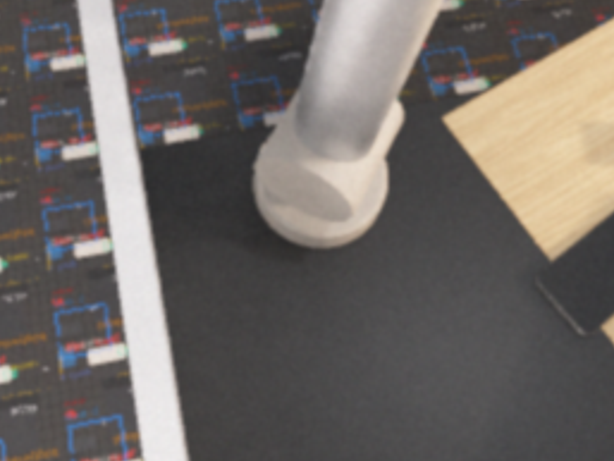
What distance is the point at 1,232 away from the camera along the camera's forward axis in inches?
64.63

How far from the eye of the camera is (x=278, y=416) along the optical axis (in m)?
0.89

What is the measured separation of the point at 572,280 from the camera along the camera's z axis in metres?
0.94

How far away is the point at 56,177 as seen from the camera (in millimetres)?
1681

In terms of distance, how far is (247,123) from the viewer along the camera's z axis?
5.726 ft

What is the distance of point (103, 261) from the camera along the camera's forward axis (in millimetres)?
1640

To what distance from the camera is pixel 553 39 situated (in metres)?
1.85

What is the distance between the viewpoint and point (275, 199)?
3.003ft
